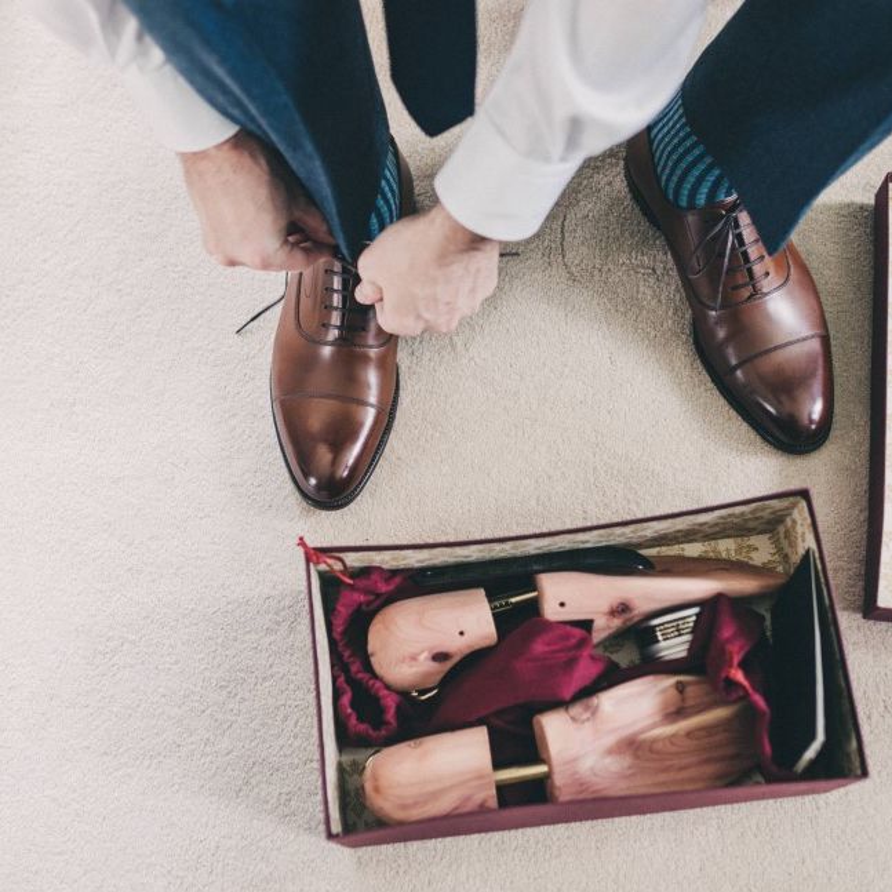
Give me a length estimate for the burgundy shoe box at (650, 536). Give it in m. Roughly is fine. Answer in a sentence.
In the real world, the longest dimension of the burgundy shoe box at (650, 536) is about 0.39 m.
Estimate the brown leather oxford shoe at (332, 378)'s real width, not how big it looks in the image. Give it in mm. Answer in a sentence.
In reality, the brown leather oxford shoe at (332, 378) is 103 mm wide.
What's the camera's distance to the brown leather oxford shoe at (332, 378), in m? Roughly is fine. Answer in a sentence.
In camera coordinates, the brown leather oxford shoe at (332, 378) has a depth of 1.00 m.
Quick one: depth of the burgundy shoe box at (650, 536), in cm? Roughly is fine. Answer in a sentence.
From the viewpoint of this photo, the burgundy shoe box at (650, 536) is 95 cm away.
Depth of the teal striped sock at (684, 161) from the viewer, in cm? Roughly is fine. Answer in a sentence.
The teal striped sock at (684, 161) is at a depth of 97 cm.
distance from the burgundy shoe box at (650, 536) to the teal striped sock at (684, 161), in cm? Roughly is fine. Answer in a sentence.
The distance separating the burgundy shoe box at (650, 536) and the teal striped sock at (684, 161) is roughly 30 cm.
